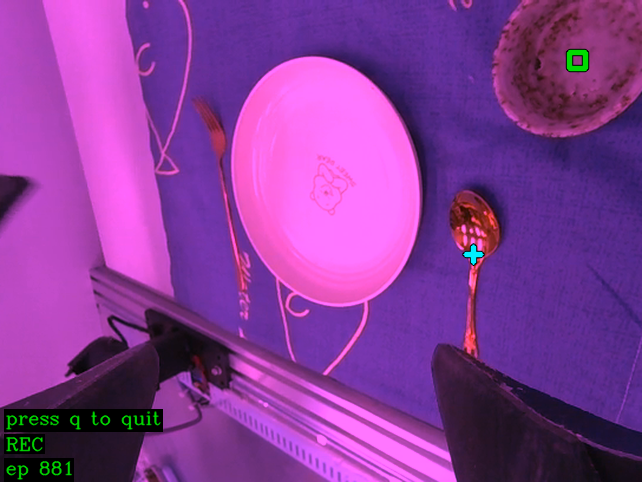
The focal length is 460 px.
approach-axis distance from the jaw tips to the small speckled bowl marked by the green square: 167 mm.
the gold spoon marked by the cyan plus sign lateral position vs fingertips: 121 mm right.
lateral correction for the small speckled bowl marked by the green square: Right.
